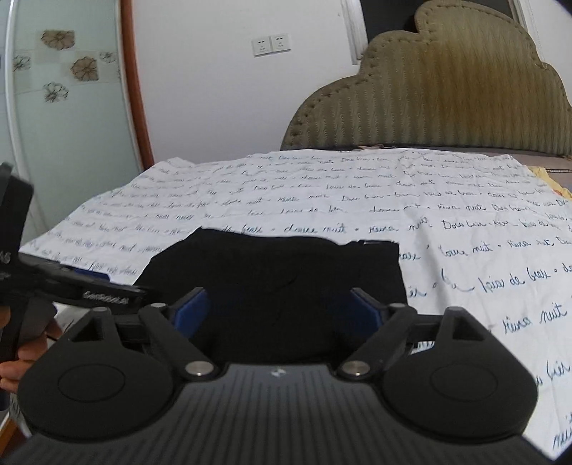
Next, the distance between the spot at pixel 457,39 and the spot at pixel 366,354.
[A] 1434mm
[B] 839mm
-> A
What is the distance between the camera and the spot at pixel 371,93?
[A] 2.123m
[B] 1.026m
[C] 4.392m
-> B
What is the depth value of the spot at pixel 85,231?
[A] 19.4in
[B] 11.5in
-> A
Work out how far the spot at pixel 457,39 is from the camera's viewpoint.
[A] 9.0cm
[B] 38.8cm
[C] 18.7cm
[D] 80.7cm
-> D
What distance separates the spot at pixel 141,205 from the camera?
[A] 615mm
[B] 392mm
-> A
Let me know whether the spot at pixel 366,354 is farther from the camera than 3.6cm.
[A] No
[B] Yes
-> B
